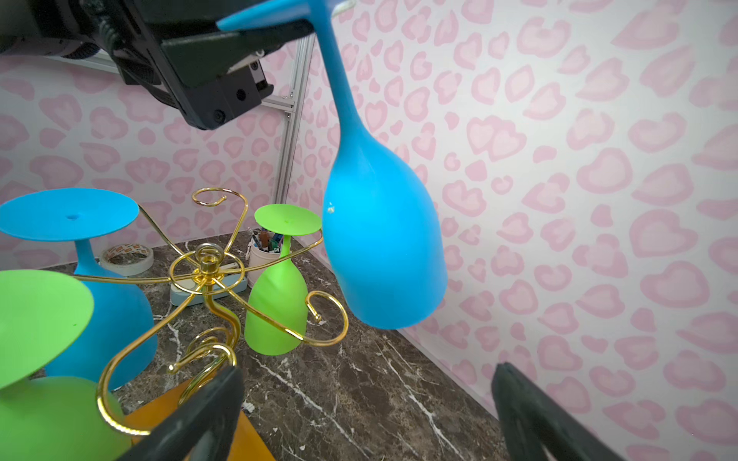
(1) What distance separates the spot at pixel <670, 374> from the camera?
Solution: Roughly 42.7 cm
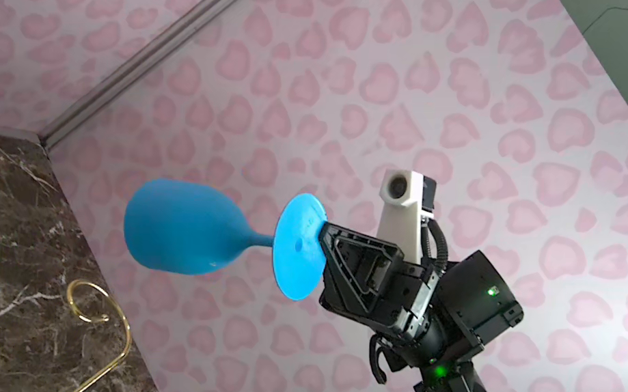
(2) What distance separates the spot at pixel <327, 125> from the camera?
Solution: Roughly 86.4 cm
